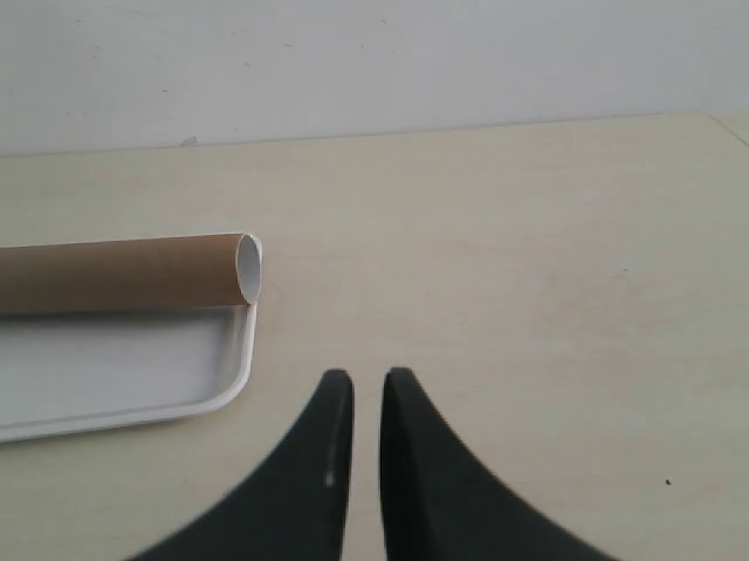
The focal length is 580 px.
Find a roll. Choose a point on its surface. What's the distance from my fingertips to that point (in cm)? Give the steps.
Where the fingertips would meet: at (370, 408), depth ≈ 12.0 cm
Roll: at (196, 271), depth ≈ 36.6 cm
Forward = object depth - fingertip depth = 36.6 - 12.0 = 24.6 cm
Right of the fingertips ≈ -11.1 cm
Down from the fingertips ≈ -2.2 cm
Straight-line distance = sqrt(forward^2 + right^2 + down^2) = sqrt(24.6^2 + (-11.1)^2 + (-2.2)^2) = 27.1 cm
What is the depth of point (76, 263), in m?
0.38
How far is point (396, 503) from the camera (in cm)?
9.3
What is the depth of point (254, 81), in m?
0.61
